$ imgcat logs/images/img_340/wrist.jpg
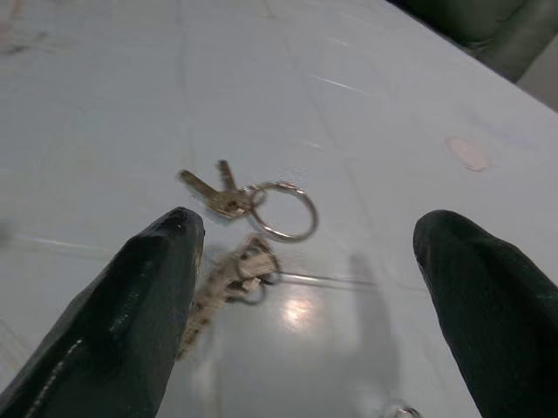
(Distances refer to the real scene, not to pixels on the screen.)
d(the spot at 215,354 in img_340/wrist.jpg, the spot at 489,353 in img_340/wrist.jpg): 100mm
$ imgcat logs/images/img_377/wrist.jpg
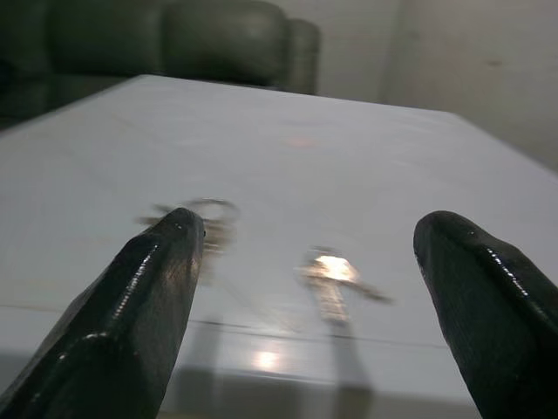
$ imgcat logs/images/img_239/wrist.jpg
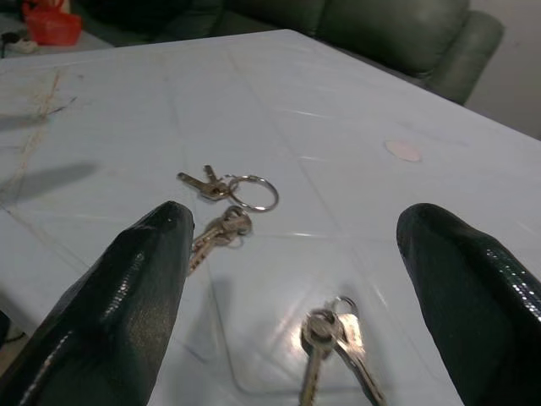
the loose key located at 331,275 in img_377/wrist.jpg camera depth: 255mm
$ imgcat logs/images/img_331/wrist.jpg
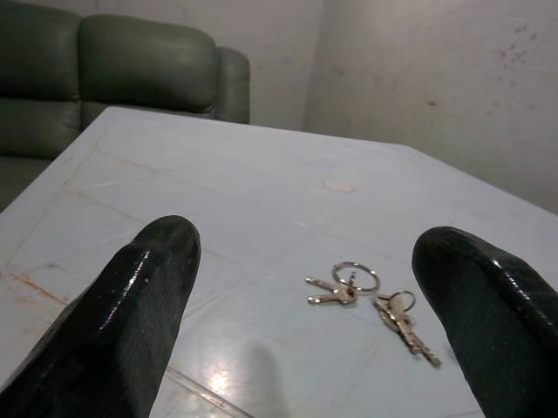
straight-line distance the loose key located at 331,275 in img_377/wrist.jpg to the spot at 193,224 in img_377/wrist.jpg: 179mm
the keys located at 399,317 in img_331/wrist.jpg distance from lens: 259mm
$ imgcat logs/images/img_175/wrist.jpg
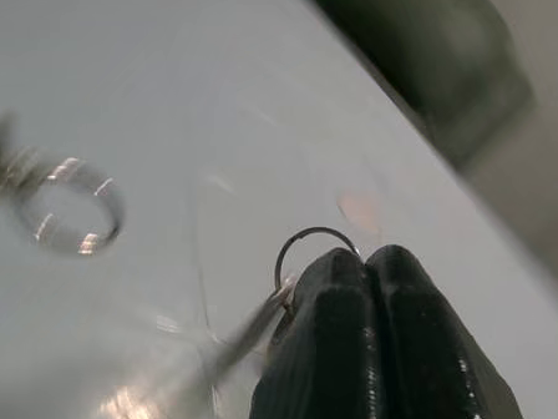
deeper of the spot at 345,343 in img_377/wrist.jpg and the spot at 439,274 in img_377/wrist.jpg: the spot at 345,343 in img_377/wrist.jpg
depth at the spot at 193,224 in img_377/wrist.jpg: 93mm
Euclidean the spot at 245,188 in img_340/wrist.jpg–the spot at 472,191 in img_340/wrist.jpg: 210mm
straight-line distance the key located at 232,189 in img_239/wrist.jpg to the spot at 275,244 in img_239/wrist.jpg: 61mm
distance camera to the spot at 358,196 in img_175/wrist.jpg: 417mm
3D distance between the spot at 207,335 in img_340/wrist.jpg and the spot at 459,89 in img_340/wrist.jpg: 481mm
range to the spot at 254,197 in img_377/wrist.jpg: 355mm
